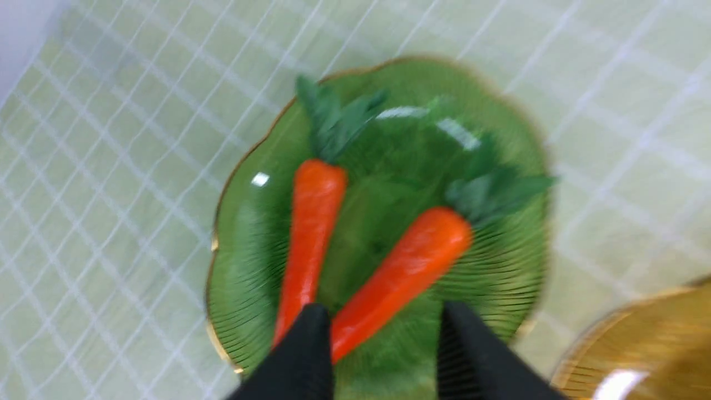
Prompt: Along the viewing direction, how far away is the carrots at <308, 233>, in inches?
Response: 14.4 in

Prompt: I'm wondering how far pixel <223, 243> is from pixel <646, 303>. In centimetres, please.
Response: 29.0 cm

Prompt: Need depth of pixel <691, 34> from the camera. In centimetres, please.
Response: 32.4 cm

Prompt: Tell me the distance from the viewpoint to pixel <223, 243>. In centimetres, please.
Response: 39.3 cm

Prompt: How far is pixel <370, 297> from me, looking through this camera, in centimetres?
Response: 34.2 cm

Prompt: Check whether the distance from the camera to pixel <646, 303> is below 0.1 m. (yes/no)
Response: no

